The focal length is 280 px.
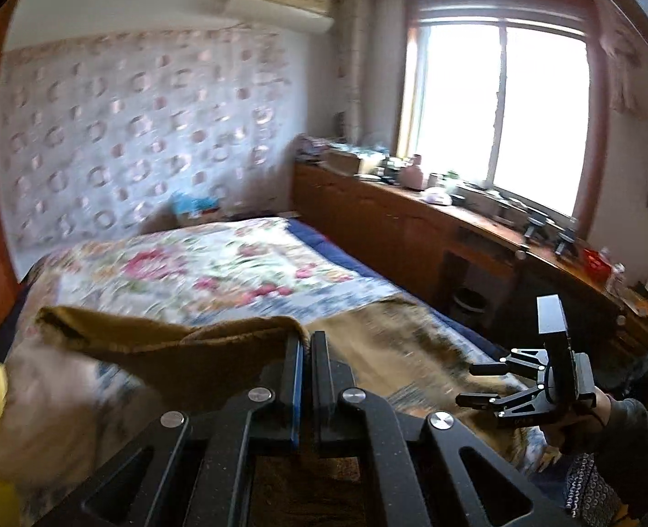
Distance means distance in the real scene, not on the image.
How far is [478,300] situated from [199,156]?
79.17 inches

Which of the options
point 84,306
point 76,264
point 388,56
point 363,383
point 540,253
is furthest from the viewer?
point 388,56

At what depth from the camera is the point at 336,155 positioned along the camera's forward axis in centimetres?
184.9

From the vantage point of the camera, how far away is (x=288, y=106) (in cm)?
194.5

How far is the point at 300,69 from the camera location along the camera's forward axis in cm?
184.2

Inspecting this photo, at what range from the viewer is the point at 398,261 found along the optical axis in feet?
5.26

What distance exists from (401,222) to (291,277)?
818 millimetres

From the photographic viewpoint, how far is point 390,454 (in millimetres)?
58

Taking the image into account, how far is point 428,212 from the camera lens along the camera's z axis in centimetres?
139.4

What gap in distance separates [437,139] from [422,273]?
96.6 cm

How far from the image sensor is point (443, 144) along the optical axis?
5.562 feet

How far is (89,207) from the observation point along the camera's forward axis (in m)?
1.34

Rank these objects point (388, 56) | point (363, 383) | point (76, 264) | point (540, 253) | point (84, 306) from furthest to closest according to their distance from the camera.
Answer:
point (388, 56) > point (540, 253) > point (76, 264) > point (84, 306) > point (363, 383)

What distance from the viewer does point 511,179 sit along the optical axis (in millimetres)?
1378

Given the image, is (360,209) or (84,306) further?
(360,209)

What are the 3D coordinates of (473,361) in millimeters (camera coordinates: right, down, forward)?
(210, 134, 340)

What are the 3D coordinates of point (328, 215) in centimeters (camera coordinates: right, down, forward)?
(3.5, -33.8, 198.6)

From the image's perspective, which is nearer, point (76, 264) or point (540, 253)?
point (76, 264)

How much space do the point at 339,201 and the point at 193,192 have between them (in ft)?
3.32

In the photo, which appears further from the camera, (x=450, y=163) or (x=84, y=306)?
(x=450, y=163)

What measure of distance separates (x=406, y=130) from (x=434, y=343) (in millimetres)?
1848

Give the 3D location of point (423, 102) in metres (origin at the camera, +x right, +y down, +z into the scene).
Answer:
(0.722, -1.148, 1.702)

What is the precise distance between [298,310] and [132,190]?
1.71 meters
